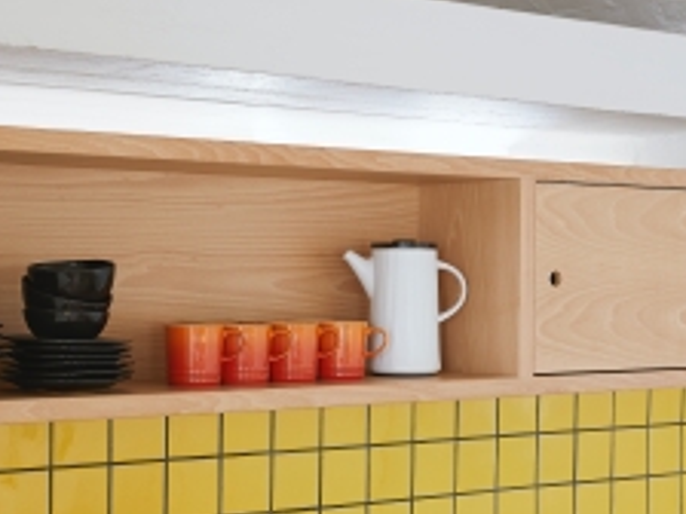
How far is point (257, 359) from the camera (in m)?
2.576
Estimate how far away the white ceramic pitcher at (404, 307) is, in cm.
278.1
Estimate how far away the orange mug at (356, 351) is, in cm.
268.6
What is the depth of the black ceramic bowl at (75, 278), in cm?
233.2
